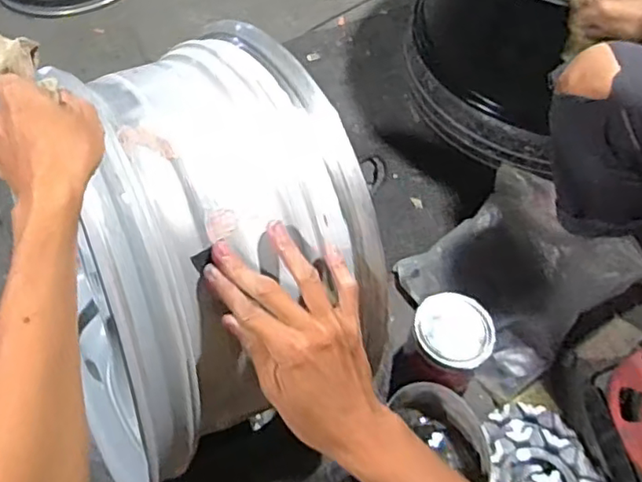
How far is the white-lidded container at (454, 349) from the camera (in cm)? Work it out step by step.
Opposite edges: (457, 293), (457, 392)
Physical size ≈ 13.9 cm
Size in pixels = 392 - 293 = 99 px
Focal length ≈ 600 px
Depth = focal length · physical size / size in pixels = 600 · 13.9 / 99 = 84.2 cm
